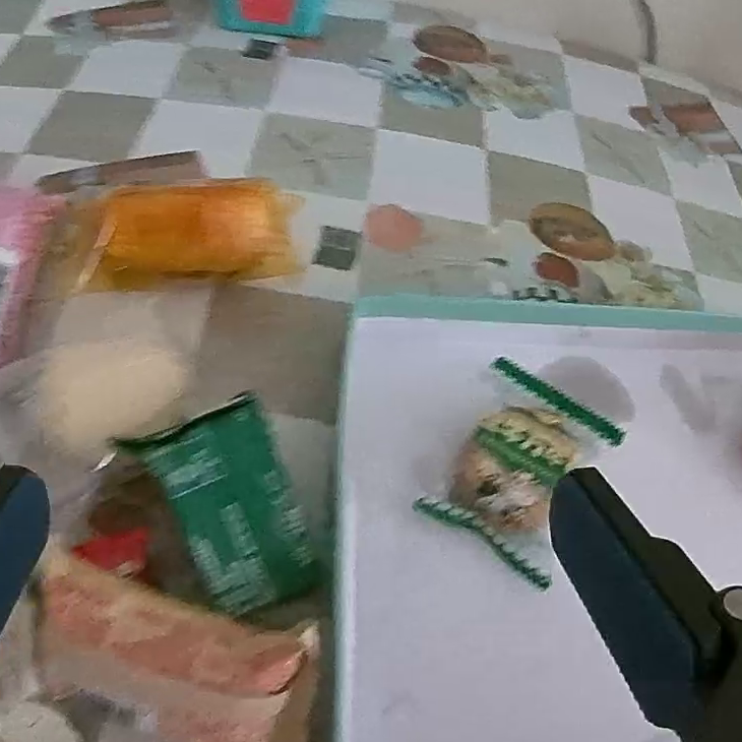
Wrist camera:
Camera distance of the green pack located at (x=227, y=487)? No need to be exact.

Somewhere near 8 in.

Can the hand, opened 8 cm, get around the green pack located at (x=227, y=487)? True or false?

true

